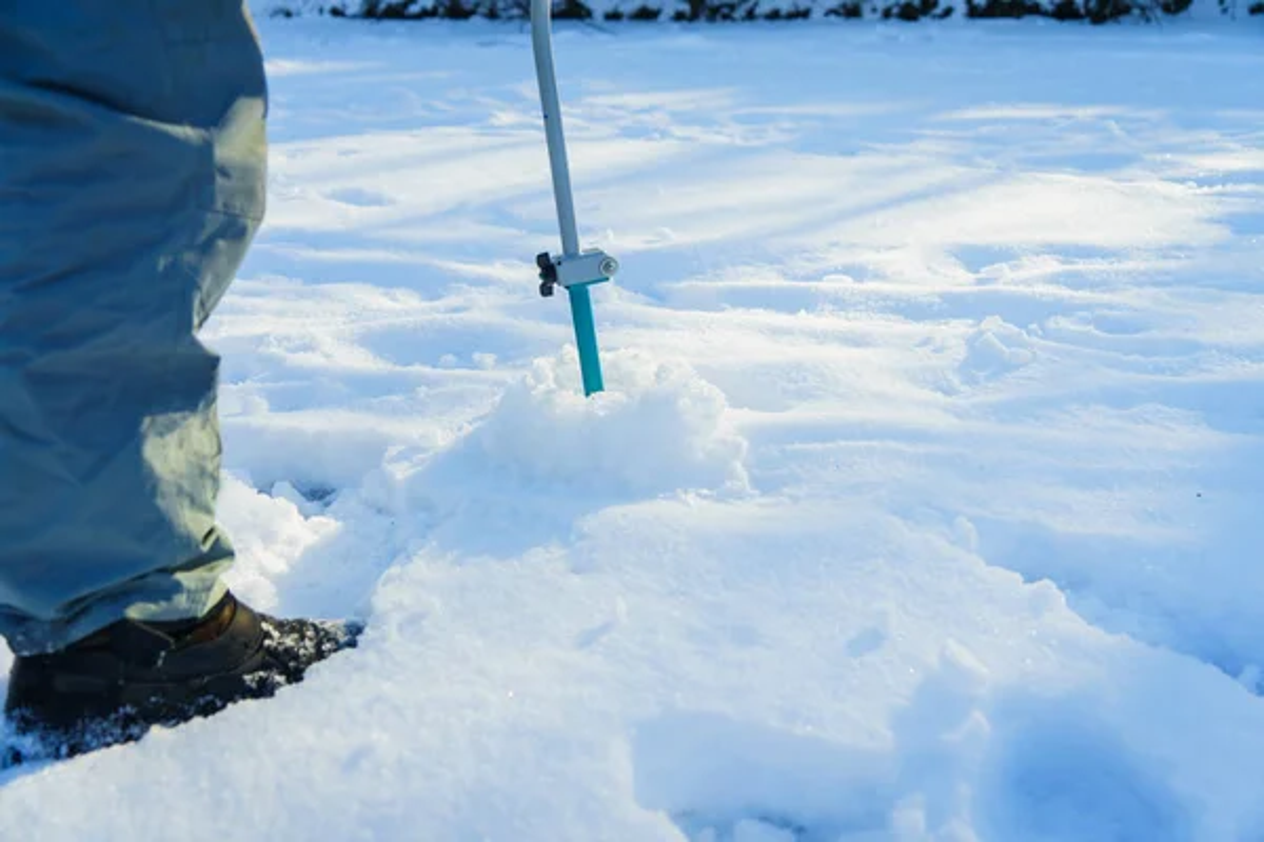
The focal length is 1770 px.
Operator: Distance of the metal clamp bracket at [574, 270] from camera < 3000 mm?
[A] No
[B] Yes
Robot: B
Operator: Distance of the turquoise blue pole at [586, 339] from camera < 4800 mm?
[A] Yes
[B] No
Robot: A
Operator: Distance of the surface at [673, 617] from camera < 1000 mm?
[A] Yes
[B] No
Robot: B
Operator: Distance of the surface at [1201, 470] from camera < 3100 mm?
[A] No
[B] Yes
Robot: B
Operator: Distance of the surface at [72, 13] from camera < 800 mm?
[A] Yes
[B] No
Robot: B
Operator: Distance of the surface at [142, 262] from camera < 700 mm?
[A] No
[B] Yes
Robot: A
